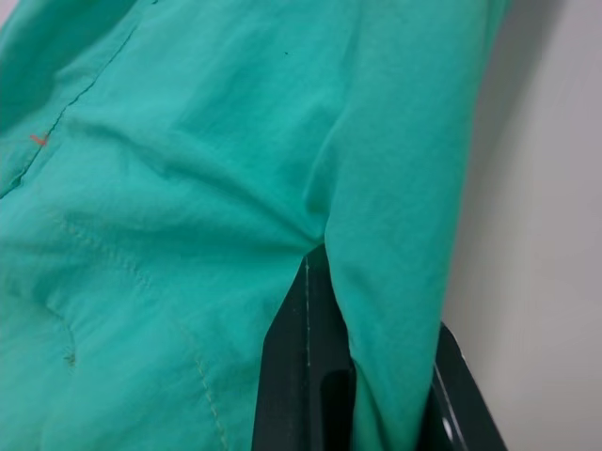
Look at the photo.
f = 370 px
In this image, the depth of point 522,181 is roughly 10.1 cm.
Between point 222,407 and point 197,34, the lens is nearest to point 222,407.
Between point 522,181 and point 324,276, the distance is 6.9 cm.
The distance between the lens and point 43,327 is 11.6 cm.
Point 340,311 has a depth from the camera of 6.4 cm.
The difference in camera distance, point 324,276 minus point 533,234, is -2.6 cm.
